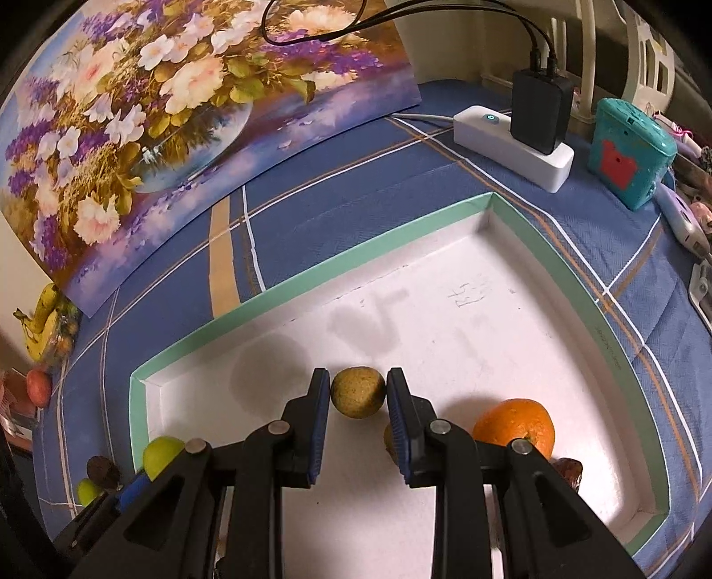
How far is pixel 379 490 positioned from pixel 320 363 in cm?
7.8

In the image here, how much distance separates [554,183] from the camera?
0.162 meters

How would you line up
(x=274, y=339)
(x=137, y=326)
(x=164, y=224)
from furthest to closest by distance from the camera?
(x=164, y=224) > (x=137, y=326) > (x=274, y=339)

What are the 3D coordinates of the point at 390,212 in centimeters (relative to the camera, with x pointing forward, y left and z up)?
(19.4, -2.7, 7.0)

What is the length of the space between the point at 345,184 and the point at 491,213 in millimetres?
129

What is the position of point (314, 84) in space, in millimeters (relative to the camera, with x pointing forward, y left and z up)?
(226, 44, 244)

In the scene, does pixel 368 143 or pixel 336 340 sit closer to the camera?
pixel 336 340

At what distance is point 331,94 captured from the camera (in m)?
0.239

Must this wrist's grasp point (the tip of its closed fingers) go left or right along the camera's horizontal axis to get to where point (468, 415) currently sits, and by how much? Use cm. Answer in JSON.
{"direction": "right", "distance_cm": 5.6}

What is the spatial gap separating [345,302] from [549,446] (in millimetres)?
136

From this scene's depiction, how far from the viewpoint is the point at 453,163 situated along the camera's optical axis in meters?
0.208

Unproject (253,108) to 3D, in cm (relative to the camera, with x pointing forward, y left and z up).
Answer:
(22.3, 10.9, 21.4)

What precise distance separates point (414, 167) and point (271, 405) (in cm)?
21.9

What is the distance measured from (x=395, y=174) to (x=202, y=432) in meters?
0.252

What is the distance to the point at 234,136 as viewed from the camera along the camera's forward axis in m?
0.237

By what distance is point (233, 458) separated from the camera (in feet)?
0.220

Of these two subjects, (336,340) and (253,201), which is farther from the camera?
(253,201)

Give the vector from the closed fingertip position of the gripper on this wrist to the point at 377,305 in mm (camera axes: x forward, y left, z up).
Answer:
(31, -12, 37)

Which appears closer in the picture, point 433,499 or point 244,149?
point 433,499

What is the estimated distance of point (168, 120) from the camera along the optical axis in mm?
191

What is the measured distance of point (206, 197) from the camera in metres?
0.270

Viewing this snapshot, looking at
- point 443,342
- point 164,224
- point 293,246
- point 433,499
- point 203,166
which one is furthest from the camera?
point 164,224

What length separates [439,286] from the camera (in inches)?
6.13

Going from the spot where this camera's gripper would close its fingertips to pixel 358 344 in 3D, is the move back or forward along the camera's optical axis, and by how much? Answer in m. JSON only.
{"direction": "forward", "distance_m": 0.023}

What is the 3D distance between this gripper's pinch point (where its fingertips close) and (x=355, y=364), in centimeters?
1.9

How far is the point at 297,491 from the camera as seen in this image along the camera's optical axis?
12.1 centimetres

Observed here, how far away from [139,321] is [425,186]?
30.8cm
